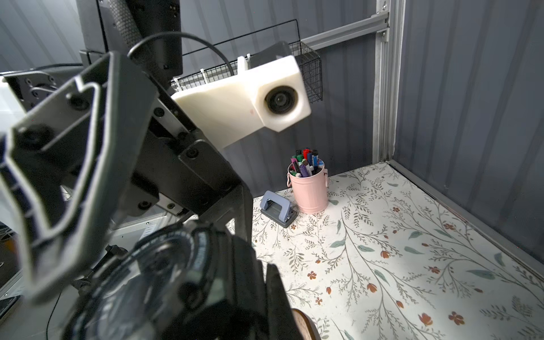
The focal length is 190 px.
What depth does the camera see the grey hole punch @ x=276, y=208 at?
Answer: 54.8 centimetres.
Along whichever side is longest, how long is the grey hole punch @ x=276, y=208?
Answer: 10.8 centimetres.
I'd like to know the width of the grey hole punch @ x=276, y=208.
Answer: 7.0 centimetres.
